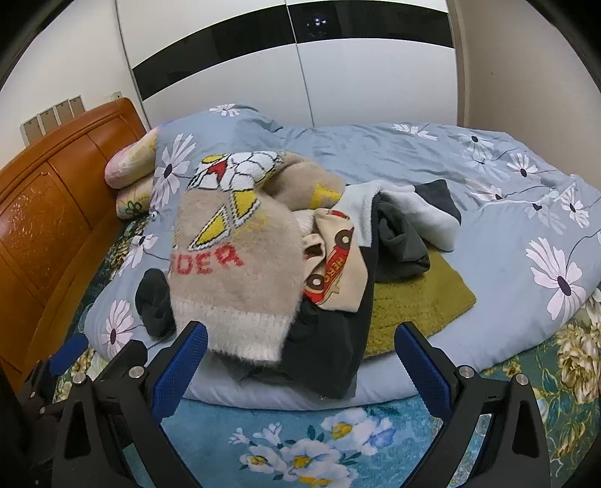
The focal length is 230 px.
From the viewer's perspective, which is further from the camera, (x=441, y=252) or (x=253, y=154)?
(x=441, y=252)

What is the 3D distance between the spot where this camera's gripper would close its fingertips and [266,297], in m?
0.11

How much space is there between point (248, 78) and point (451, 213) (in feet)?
4.22

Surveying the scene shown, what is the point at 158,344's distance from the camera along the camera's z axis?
33.2 cm

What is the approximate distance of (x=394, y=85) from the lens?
1026 millimetres

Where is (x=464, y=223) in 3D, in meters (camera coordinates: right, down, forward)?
(0.354, -0.070, 0.403)

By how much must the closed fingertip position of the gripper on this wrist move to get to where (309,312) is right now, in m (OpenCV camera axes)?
(0.010, 0.025, 0.120)

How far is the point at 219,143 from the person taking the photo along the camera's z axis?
610 millimetres

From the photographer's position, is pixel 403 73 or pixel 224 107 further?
pixel 403 73

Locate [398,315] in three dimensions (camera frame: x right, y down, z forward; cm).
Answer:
(12.9, 7.7, 27.6)

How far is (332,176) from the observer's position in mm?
359

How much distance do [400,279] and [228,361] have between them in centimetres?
26.1

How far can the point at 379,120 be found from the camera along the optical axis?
121.2cm

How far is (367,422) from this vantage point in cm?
25.0

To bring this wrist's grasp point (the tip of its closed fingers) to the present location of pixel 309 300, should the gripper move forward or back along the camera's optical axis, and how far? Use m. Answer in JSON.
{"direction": "forward", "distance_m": 0.123}

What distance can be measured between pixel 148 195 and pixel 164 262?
0.50 m

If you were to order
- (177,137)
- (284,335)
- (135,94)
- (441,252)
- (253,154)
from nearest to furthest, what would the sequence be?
(284,335) < (253,154) < (441,252) < (177,137) < (135,94)

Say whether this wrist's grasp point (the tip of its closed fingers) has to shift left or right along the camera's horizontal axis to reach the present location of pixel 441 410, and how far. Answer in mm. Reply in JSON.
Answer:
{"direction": "right", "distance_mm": 51}

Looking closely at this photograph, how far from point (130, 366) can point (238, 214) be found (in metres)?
0.19

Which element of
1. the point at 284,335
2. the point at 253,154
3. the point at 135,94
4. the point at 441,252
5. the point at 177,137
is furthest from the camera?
the point at 135,94

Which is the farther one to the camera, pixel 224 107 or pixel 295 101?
pixel 295 101

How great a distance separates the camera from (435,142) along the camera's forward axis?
2.370 feet

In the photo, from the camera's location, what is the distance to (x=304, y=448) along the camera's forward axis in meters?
0.24

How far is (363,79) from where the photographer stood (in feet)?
3.36

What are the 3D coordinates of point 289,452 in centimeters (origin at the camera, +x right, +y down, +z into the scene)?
(-1.5, 27.7, 23.9)

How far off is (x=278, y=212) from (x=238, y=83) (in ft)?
4.14

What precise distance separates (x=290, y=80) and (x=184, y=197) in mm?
1207
